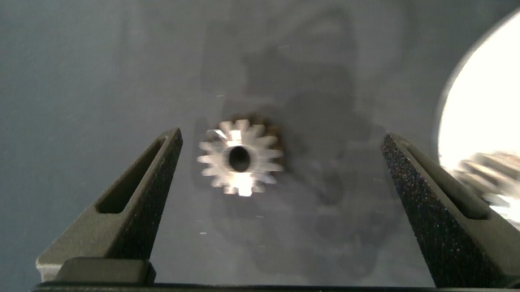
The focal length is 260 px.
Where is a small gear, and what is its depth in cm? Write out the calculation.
Position in the image: (244, 153)
Opposite edges: (197, 157), (280, 157)
Size in pixels = 280 - 197 = 83 px
Actual size: about 4.7 cm
Depth = focal length * actual size / size in pixels = 260 * 4.7 / 83 = 14.7 cm
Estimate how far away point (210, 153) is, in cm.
14.6
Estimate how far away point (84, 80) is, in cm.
16.1
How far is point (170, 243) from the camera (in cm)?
19.1
